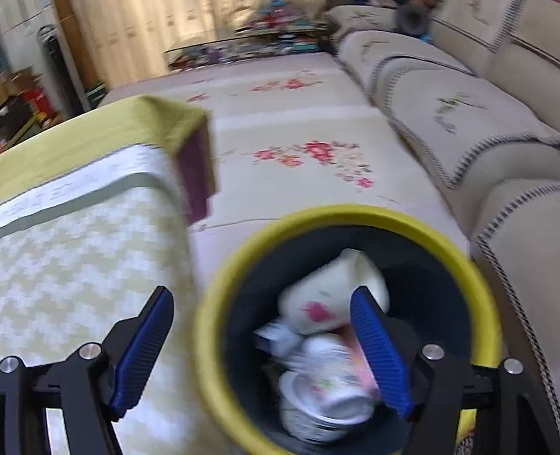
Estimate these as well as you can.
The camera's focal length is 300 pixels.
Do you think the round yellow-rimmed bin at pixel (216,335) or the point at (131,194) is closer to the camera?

The round yellow-rimmed bin at pixel (216,335).

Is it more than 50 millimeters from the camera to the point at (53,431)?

Yes.

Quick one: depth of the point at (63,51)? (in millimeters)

1575 millimeters.

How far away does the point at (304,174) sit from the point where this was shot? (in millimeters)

1052 millimeters.

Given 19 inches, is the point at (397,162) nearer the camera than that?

No.

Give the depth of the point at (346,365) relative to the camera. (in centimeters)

23.4 centimeters.

